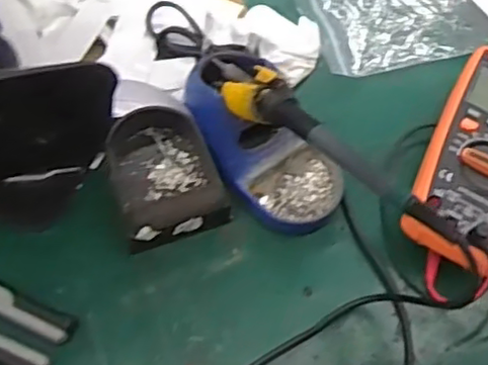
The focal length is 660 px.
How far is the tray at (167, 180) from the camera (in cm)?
50.0
